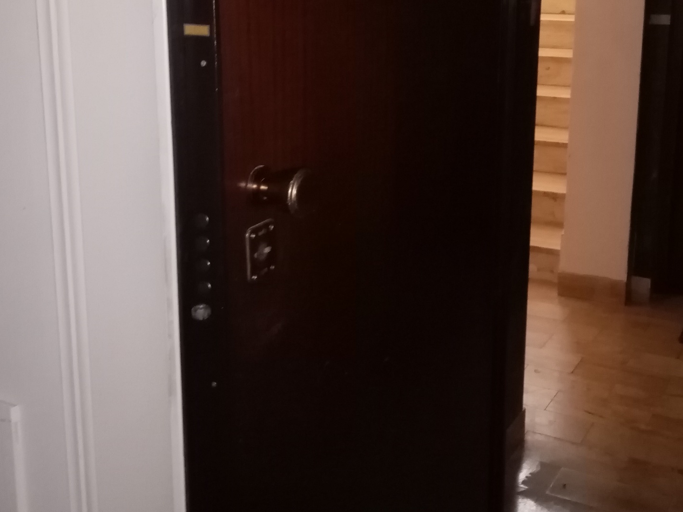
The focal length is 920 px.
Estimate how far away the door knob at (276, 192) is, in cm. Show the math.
Edges: (240, 187), (312, 192)
True size ≈ 8.9 cm
Apparent size = sqrt((312 - 240)^2 + (192 - 187)^2) = 72 px
Distance from the camera = focal length * true size / apparent size = 920 * 8.9 / 72 = 113.7 cm
